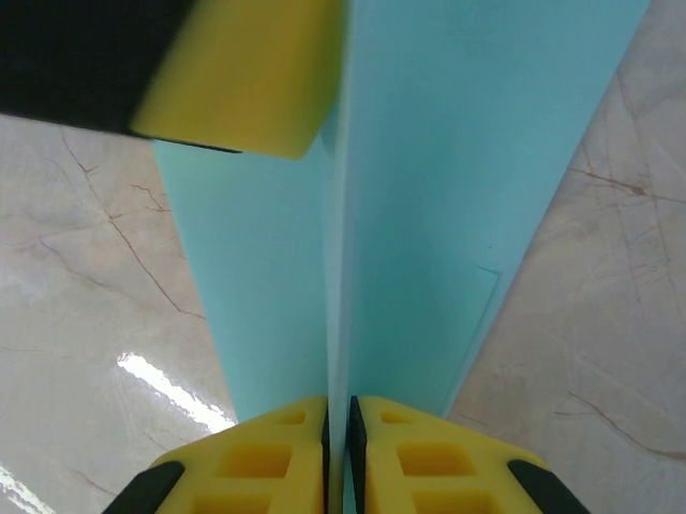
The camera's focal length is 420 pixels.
Can you tell how far the table @ x=95, y=268 is from the camera? Answer: About 10.7 centimeters
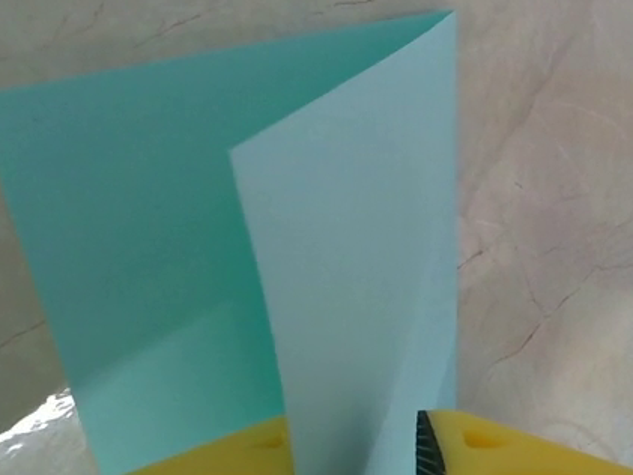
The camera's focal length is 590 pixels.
Can you tell how far the table @ x=618, y=154 is from the camera? Answer: About 20.6 centimeters
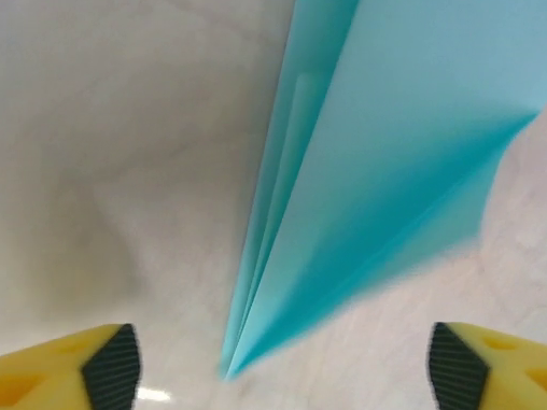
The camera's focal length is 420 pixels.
Can you tell how far the folded turquoise paper @ x=401, y=109 is from the camera? Answer: About 10.9 centimeters
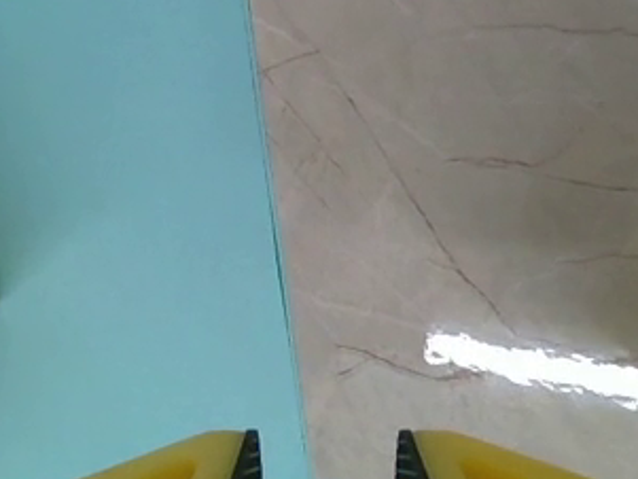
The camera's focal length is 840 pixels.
Can you tell how far the paper @ x=49, y=68 is from the camera? Answer: About 15.4 centimeters
